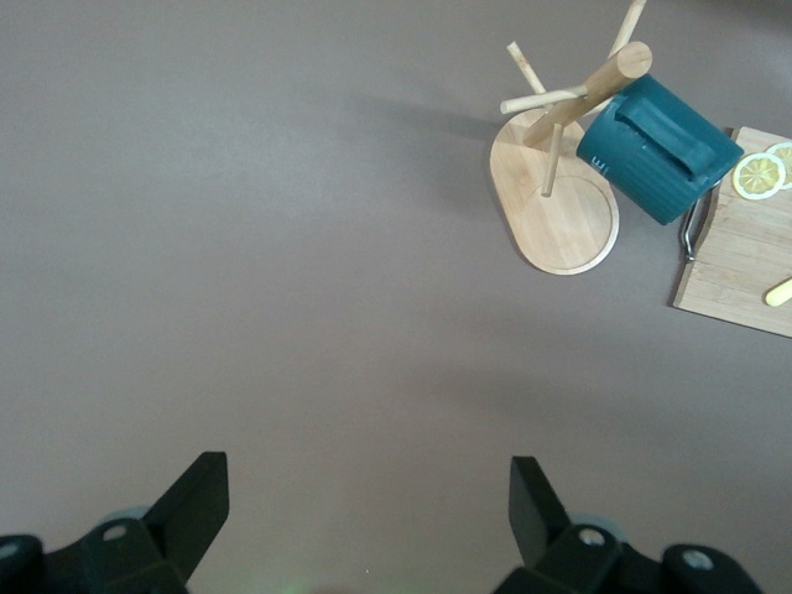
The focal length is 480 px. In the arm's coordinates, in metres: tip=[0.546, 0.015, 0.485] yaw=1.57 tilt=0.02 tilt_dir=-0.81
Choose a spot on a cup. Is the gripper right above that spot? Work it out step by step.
Cup: at (656, 149)
Spot straight below the gripper: (399, 310)
Error right in the picture: about 0.203 m
Error up in the picture: about 0.152 m
Picture right, in the arm's axes = (cos(yaw), sin(yaw)) = (cos(1.57), sin(1.57)) = (0.001, 1.000)
Picture up, in the arm's axes = (-sin(yaw), cos(yaw)) = (-1.000, 0.001)
Move = error right * picture right + error up * picture up = 0.203 * (0.001, 1.000) + 0.152 * (-1.000, 0.001) = (-0.152, 0.203) m
Goal = tip + move = (0.546, 0.015) + (-0.152, 0.203) = (0.394, 0.218) m
Distance to move = sqrt((-0.152)^2 + 0.203^2) = 0.254 m
Lined up (within 0.02 m)? 0.254 >= 0.02, so no
